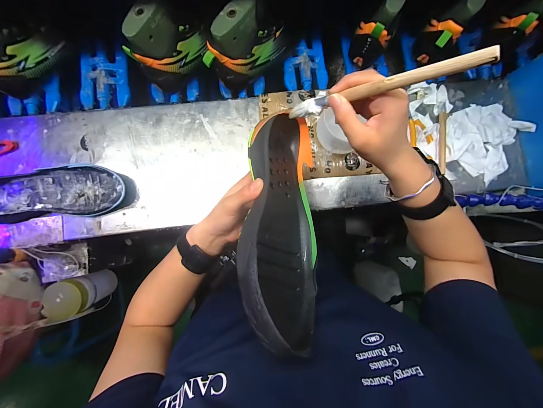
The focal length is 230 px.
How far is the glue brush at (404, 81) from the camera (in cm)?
21.7
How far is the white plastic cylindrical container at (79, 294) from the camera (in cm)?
50.6
